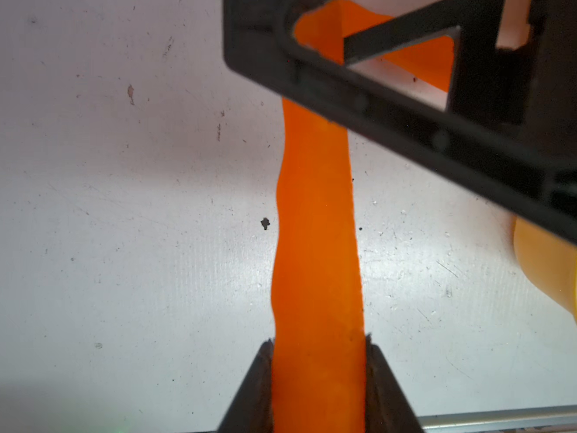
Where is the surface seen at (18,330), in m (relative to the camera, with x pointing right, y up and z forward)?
(-0.184, -0.072, 0.225)

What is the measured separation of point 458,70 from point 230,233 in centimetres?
15.9

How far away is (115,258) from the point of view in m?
0.21

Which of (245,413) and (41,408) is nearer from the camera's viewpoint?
(245,413)

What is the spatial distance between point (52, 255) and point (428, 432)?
0.31 metres

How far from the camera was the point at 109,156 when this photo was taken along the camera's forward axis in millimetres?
195

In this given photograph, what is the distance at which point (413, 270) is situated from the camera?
21.2 cm

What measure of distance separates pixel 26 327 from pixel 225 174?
170mm

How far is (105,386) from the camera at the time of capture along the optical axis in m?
0.24

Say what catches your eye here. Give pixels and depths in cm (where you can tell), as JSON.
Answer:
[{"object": "sickle", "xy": [315, 231]}, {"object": "table", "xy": [75, 209], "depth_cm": 20.4}]

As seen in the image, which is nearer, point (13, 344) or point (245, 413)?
point (245, 413)

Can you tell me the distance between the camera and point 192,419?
0.796ft

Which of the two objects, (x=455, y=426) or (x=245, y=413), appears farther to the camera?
(x=455, y=426)

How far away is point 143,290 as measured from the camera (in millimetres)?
217

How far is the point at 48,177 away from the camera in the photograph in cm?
19.9

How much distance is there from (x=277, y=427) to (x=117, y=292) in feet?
0.59

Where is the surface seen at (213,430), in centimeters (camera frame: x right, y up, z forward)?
(-5.6, -15.4, 24.5)

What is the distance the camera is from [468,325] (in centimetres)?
22.2
